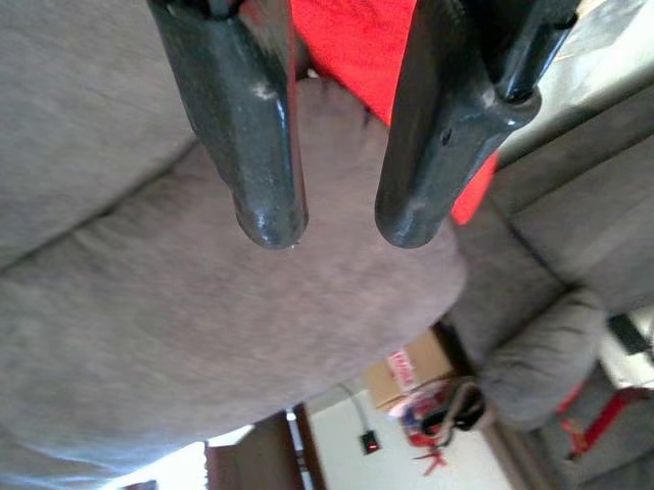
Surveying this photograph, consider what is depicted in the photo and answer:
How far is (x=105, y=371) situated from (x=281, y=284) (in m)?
0.166

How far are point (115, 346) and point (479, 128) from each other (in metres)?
0.336

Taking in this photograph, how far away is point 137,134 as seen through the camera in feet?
0.942

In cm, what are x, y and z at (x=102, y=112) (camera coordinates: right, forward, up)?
(-15.1, 26.6, 8.7)

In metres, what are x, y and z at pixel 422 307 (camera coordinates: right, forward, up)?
(0.080, 0.355, -0.055)

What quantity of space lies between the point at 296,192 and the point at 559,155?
1.052 m

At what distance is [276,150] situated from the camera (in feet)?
0.202

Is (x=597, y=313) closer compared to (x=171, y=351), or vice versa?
(x=171, y=351)

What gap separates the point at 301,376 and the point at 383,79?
253 millimetres

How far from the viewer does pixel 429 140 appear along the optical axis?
6.6 centimetres

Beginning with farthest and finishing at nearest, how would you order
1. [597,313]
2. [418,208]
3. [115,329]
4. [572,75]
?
[572,75]
[597,313]
[115,329]
[418,208]

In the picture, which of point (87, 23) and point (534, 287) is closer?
point (87, 23)

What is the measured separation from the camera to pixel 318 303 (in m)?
0.311

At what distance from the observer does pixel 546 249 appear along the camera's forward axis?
2.839ft

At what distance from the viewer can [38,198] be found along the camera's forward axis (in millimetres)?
296

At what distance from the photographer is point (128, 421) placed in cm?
35.8

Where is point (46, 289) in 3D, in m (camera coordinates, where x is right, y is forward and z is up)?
(-0.228, 0.322, -0.036)

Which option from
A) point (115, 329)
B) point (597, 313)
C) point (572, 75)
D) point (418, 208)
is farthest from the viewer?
point (572, 75)

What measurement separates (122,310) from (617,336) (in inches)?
44.54

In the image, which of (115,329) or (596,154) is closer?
(115,329)

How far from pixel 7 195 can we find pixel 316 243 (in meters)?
0.222

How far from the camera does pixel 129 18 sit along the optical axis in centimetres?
23.6

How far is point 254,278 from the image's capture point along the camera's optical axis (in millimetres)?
296
